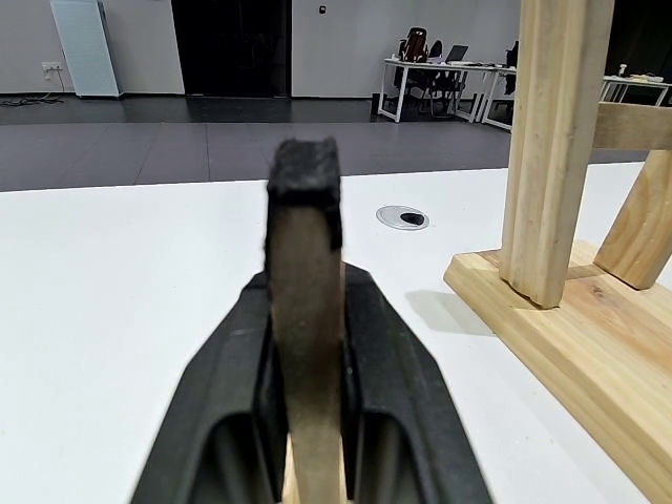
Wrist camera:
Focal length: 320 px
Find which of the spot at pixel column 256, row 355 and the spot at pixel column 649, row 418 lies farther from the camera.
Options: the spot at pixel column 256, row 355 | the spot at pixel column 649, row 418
the spot at pixel column 649, row 418
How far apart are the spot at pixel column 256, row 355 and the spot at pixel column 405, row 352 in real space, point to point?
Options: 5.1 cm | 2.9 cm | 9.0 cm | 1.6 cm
2.9 cm
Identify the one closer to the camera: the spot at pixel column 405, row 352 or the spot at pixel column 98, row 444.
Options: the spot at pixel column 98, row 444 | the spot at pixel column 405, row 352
the spot at pixel column 405, row 352
